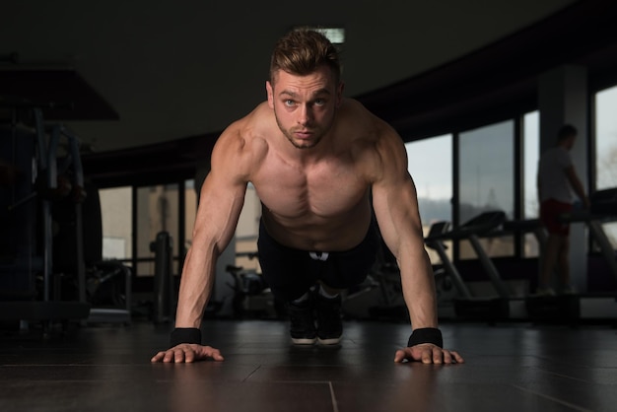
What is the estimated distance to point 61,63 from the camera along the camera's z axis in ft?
24.7

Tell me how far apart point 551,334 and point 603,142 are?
3.64 metres

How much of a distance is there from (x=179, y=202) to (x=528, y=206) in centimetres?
657

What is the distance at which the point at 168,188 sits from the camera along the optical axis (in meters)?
12.9

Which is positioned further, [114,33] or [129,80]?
[129,80]

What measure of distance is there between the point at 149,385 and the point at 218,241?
623mm

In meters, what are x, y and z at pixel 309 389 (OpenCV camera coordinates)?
(0.00, 0.30, 1.23)

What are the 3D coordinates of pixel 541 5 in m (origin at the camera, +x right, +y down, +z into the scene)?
(1.87, -1.61, 6.09)

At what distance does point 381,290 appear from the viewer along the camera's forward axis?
26.8 feet

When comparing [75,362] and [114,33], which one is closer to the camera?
[75,362]

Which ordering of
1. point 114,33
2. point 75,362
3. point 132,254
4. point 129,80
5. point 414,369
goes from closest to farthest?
point 414,369 < point 75,362 < point 114,33 < point 129,80 < point 132,254

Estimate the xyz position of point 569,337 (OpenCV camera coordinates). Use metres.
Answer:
(1.17, 0.59, 3.41)

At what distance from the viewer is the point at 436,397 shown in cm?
113

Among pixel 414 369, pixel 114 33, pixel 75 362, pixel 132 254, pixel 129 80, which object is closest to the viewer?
pixel 414 369

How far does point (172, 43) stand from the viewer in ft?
22.8

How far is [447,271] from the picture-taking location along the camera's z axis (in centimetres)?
698

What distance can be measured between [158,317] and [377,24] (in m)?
3.15

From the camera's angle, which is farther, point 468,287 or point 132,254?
point 132,254

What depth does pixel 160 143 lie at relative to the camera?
11.6m

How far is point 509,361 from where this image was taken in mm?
1900

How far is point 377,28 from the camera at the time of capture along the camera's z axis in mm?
6539

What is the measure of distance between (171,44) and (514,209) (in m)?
3.82

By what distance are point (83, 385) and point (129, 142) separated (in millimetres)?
10459
